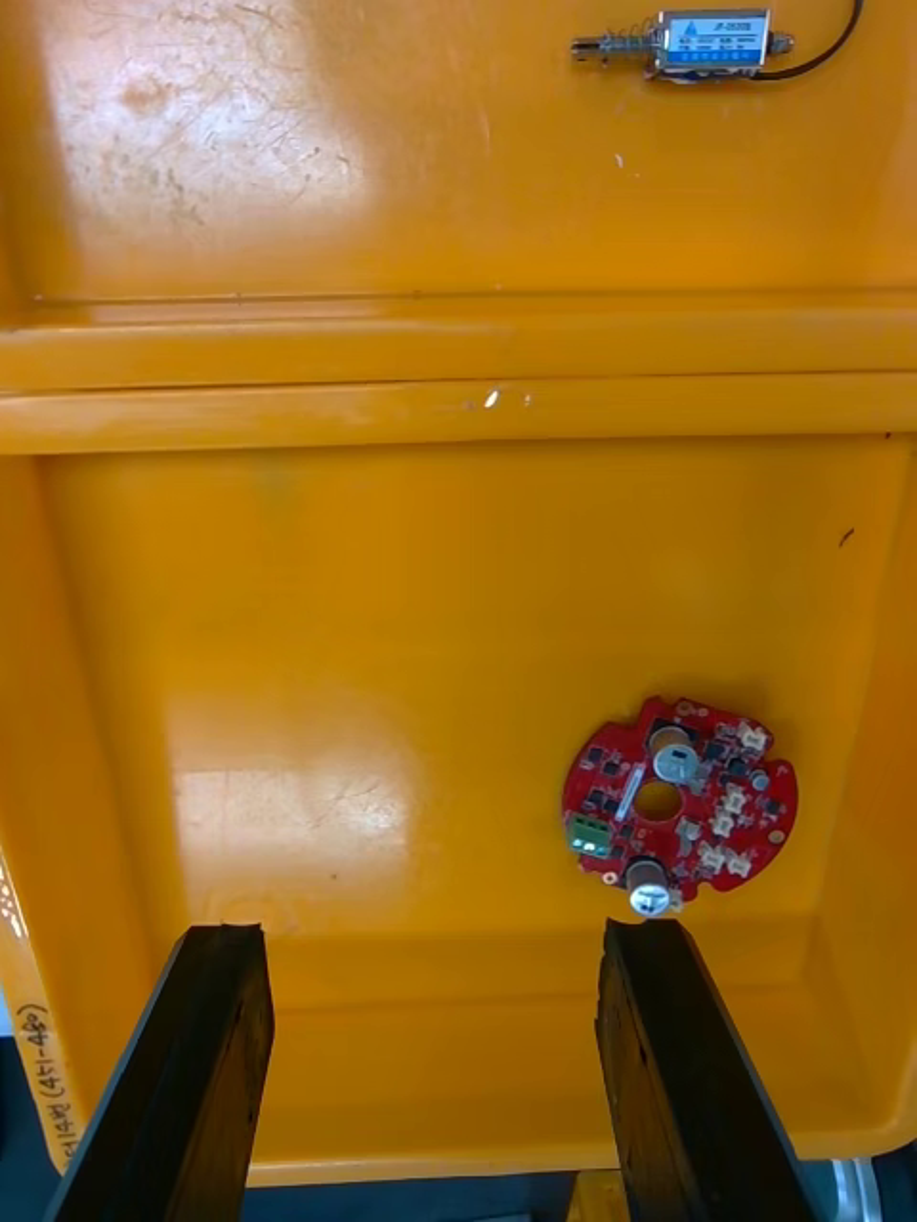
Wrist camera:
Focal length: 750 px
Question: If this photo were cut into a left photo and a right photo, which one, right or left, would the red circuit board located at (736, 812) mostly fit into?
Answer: right

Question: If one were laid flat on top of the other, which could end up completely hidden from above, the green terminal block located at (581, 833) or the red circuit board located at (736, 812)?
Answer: the green terminal block

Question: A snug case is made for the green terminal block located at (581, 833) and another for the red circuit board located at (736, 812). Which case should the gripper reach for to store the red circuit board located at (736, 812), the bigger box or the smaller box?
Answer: the bigger box

